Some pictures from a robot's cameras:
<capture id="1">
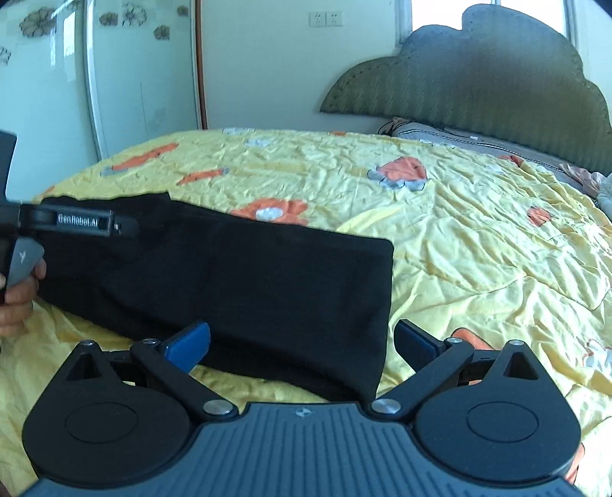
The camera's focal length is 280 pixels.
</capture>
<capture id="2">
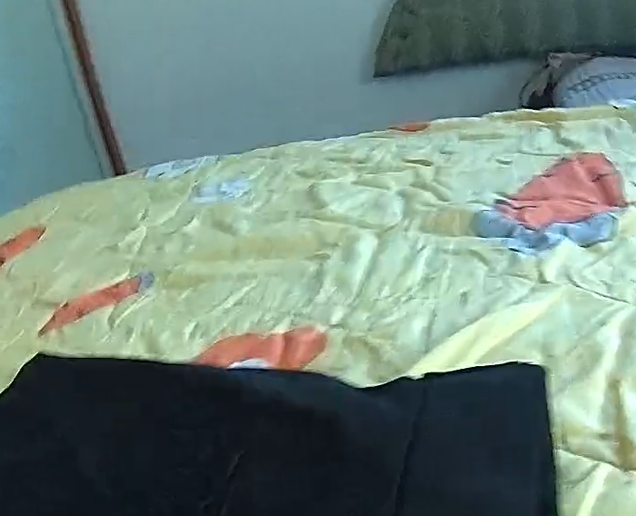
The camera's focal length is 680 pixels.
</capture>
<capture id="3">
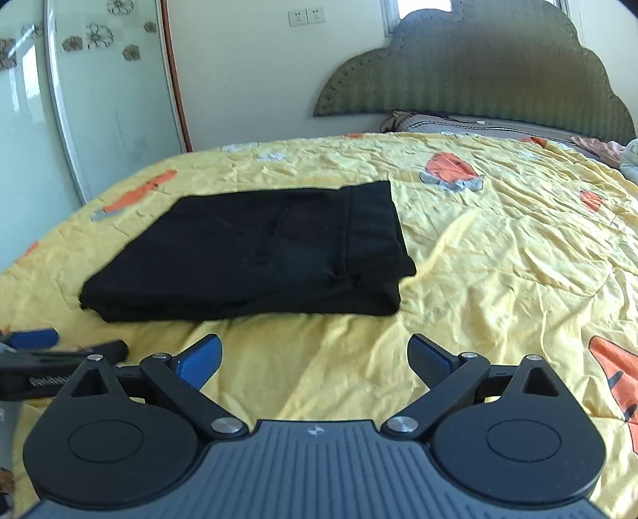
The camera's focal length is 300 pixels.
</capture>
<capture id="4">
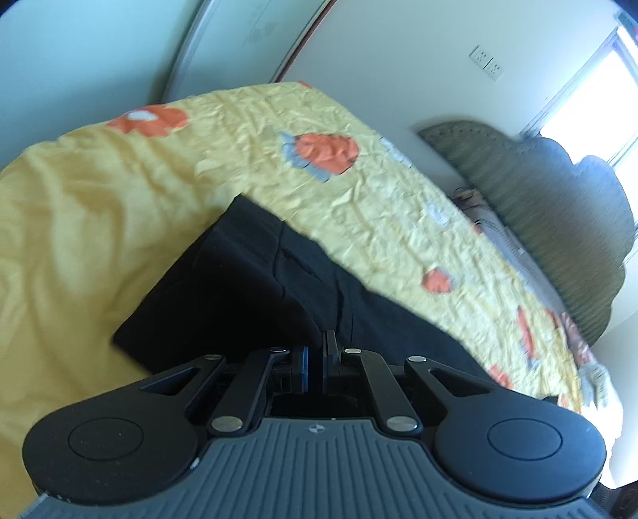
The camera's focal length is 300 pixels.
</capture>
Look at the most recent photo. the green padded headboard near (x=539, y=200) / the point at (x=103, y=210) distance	170.6 centimeters
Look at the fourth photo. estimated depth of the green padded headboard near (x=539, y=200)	120.4 centimeters
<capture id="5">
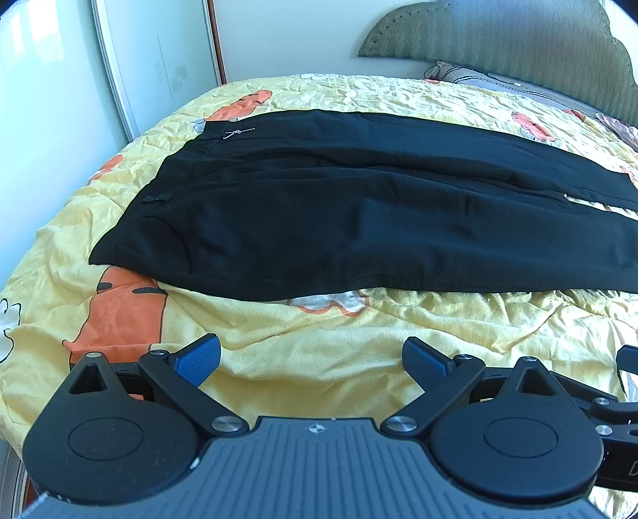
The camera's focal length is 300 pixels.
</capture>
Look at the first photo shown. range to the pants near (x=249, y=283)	22.2 centimeters
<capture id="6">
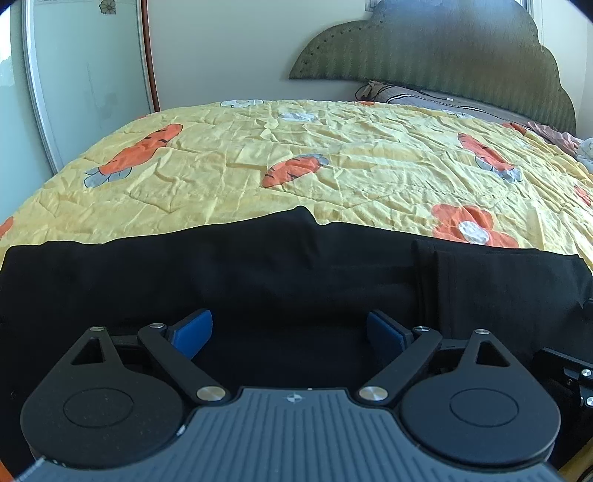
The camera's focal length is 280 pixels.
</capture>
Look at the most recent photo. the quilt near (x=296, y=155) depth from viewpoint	33.5 centimeters
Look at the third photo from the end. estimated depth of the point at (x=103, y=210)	17.1 centimeters
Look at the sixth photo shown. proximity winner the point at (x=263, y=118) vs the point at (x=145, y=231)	The point at (x=145, y=231)
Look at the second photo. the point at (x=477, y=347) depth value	30.5 centimeters
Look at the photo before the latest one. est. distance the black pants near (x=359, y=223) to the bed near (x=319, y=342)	10.1 centimeters
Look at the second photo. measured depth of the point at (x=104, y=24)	164.3 centimeters
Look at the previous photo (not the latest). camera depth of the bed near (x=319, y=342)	16.2 centimeters
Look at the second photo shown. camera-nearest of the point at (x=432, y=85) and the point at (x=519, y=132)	The point at (x=519, y=132)
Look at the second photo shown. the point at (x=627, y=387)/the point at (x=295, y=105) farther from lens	The point at (x=295, y=105)
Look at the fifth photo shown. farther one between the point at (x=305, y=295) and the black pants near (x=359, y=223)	The black pants near (x=359, y=223)
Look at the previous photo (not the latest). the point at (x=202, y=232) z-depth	22.6 centimeters
